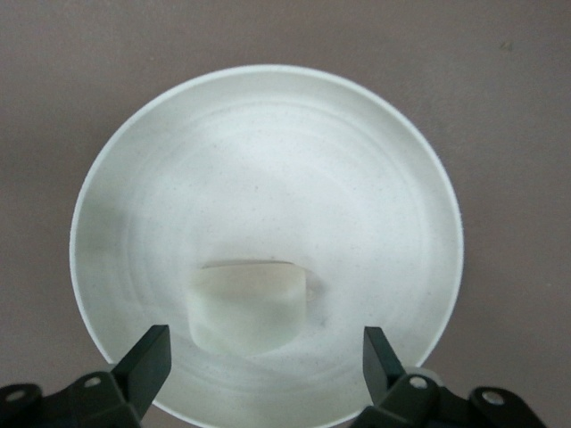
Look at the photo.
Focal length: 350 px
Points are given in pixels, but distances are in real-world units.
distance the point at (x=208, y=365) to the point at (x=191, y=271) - 5.8 centimetres.
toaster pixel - Not in the image.
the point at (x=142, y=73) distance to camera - 17.0 centimetres.
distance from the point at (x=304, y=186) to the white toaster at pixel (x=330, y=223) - Not in frame.
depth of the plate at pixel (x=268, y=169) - 18.4 centimetres.
